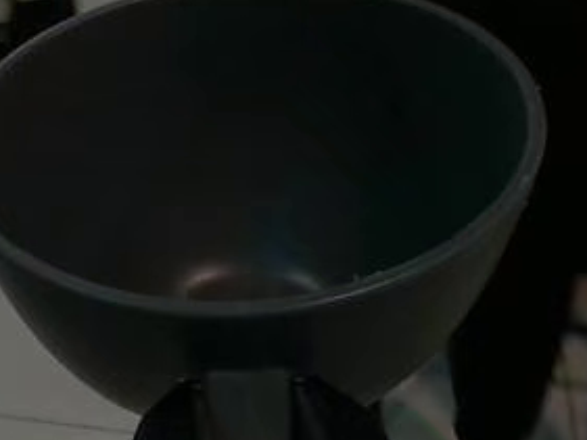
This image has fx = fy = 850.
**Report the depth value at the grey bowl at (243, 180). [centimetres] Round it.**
17 cm

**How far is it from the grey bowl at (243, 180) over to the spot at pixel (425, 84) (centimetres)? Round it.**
4 cm

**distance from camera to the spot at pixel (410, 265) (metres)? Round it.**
0.10 m

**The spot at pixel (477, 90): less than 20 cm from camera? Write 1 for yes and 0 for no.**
1

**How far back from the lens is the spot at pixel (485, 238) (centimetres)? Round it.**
10 cm

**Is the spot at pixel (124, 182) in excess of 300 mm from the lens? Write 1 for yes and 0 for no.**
0

